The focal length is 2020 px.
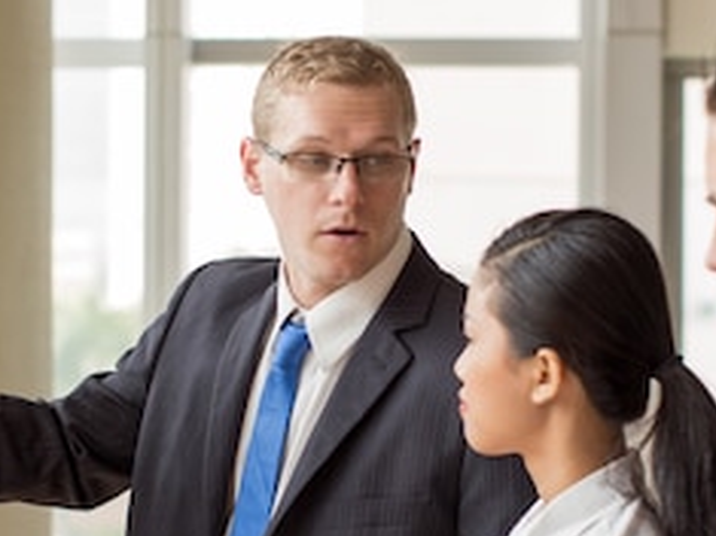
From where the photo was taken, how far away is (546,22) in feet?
18.4

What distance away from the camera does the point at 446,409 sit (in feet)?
7.26

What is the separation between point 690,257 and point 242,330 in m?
3.34

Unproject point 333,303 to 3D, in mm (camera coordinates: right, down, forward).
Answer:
(-28, 40, 2304)

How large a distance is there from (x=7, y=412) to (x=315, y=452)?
46cm

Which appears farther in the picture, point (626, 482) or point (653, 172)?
point (653, 172)

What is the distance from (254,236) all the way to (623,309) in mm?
3757

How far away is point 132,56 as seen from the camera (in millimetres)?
5568

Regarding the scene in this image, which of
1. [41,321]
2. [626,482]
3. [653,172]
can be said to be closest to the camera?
[626,482]

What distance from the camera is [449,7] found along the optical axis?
5.60 metres

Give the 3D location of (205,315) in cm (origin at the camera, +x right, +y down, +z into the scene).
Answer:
(-19, 6, 249)

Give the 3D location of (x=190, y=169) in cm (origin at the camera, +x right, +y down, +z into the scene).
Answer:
(-46, -27, 561)

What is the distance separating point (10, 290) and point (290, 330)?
1.97 meters

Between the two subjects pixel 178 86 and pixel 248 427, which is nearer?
pixel 248 427

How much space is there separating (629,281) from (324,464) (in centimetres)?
48

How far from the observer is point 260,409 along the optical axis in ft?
7.63

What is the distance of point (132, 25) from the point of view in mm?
5586

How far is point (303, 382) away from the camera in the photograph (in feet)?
7.60

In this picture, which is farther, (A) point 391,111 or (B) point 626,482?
(A) point 391,111

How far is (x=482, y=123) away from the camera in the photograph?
5.59m

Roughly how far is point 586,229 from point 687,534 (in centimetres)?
30

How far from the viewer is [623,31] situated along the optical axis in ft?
18.0

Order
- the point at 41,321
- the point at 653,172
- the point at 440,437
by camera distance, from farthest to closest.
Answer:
the point at 653,172 > the point at 41,321 > the point at 440,437
